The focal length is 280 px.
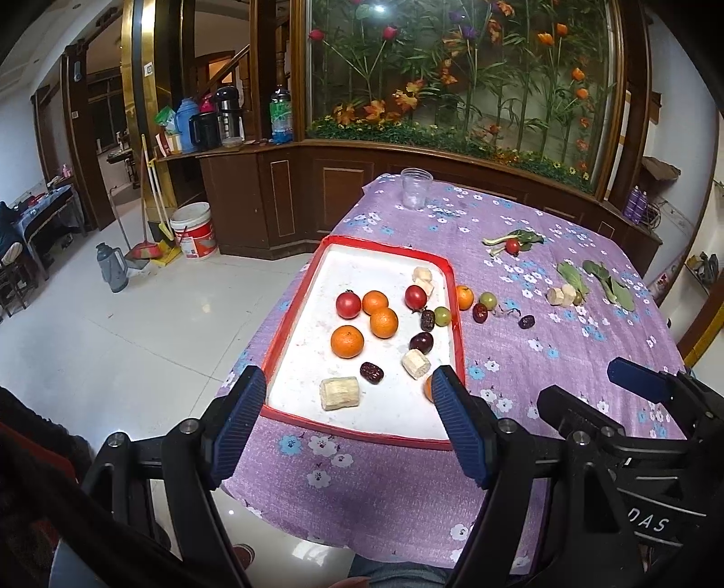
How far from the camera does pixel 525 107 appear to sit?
3.296ft

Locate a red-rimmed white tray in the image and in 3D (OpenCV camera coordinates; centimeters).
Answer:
(456, 317), at (14.0, 2.7, 34.1)

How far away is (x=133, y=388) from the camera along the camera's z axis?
1021 mm

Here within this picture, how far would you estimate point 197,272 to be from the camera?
1686 millimetres

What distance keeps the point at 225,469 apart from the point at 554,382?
1.259ft

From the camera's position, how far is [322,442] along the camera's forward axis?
24.0 centimetres

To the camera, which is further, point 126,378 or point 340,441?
point 126,378

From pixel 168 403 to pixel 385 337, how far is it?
3.853ft

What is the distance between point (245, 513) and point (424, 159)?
5.694ft

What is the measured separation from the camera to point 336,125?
1318mm

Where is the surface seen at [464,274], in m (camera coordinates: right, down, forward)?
(0.199, -0.038, 0.447)

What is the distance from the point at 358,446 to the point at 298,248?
1655mm

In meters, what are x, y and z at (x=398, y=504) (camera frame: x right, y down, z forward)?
(0.045, 0.181, 0.192)

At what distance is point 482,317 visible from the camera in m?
0.358

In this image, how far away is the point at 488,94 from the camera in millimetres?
1026

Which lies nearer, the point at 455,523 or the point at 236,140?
the point at 455,523

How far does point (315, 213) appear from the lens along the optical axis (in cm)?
165.7

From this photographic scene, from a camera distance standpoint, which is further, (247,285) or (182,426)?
(247,285)
